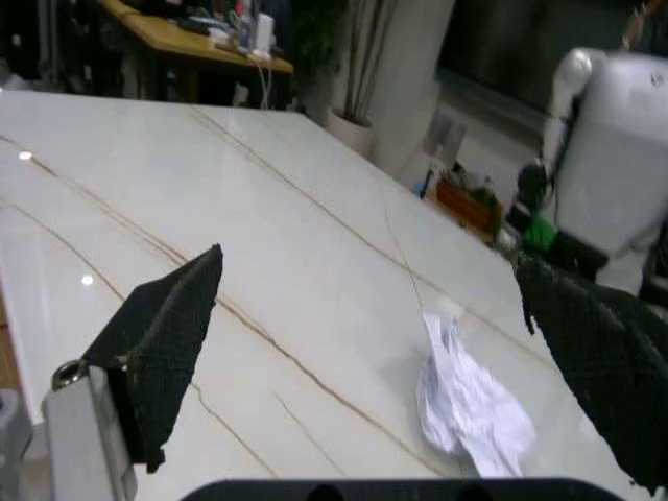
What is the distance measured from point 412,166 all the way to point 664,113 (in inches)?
77.87

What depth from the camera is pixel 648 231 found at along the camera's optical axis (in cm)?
63.4

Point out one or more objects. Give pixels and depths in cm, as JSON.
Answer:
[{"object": "crumpled white tissue", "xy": [471, 403], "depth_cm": 34.5}]

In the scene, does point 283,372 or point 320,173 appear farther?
point 320,173

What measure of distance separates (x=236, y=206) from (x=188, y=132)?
0.260 metres

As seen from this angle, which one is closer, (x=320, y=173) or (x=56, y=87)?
(x=320, y=173)

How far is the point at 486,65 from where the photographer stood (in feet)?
6.527

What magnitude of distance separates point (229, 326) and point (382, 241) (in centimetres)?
33.8

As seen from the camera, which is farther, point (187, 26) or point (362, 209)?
point (187, 26)

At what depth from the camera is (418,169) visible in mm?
2511

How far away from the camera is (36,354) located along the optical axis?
28.3 centimetres

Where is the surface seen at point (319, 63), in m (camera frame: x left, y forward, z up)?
(0.093, 2.846, 1.183)

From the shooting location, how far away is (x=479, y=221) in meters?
1.961

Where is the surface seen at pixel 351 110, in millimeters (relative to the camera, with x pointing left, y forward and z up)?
(-158, 2614, 812)

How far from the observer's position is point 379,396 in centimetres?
36.1

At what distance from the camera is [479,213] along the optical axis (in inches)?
76.95

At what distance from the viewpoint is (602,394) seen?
0.081m

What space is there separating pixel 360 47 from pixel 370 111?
0.388m
